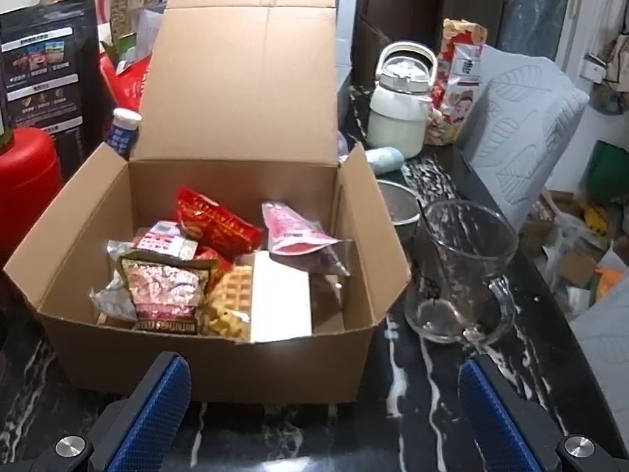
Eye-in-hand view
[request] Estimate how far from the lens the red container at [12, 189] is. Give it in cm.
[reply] 29.5
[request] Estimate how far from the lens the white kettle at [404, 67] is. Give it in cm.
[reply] 63.2
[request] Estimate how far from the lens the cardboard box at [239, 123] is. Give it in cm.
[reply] 44.9
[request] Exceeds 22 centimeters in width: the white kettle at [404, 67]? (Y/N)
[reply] N
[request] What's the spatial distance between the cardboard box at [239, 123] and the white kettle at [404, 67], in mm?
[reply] 322
